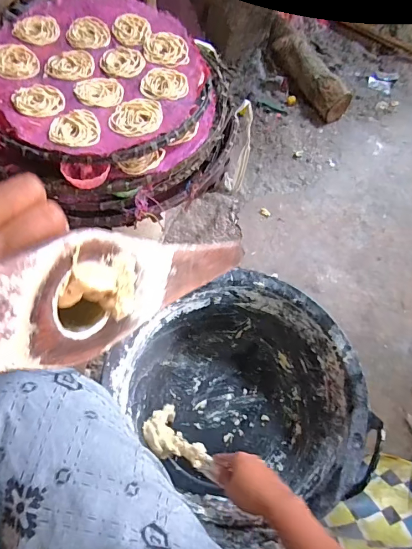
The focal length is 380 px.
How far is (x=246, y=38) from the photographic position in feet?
4.086

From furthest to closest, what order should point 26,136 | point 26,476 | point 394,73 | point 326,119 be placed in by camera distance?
1. point 394,73
2. point 326,119
3. point 26,136
4. point 26,476

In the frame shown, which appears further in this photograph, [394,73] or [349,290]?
[394,73]

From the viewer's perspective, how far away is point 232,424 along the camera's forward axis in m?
0.746

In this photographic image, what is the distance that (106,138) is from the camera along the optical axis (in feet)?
1.736

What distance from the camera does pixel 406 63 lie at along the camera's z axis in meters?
1.331

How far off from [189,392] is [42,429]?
388 millimetres

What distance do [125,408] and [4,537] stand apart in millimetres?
262

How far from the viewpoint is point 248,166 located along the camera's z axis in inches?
42.49

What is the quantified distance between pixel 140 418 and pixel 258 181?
0.690m

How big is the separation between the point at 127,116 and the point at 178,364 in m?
0.488

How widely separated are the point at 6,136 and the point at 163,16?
0.356m

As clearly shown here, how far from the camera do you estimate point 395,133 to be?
1.178 m

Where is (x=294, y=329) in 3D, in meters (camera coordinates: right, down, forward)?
(0.171, 0.106, 0.744)

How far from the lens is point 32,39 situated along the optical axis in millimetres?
618

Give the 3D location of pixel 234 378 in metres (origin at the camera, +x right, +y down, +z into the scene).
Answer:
(0.059, 0.215, 0.791)

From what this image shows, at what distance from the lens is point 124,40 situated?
63.6 cm

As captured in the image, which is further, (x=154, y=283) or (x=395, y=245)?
(x=395, y=245)

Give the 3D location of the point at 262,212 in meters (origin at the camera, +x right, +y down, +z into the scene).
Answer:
(0.146, -0.159, 0.986)

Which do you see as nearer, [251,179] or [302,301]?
[302,301]

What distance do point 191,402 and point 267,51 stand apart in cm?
114.9

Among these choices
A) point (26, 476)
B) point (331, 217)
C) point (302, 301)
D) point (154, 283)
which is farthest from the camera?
point (331, 217)

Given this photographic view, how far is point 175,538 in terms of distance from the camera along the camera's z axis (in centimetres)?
42.4
